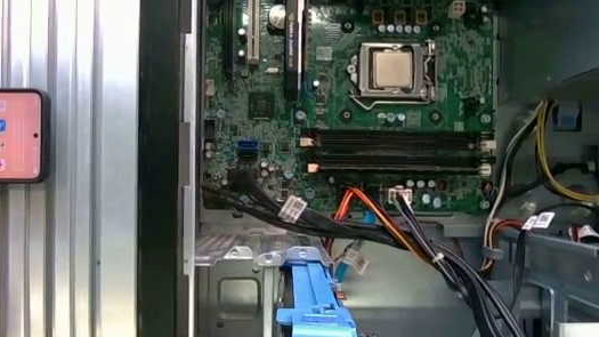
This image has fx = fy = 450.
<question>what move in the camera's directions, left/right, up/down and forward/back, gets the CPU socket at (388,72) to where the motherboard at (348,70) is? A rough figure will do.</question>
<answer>left 33 mm, then up 2 mm, then forward 2 mm</answer>
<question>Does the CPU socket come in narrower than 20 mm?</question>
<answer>no</answer>
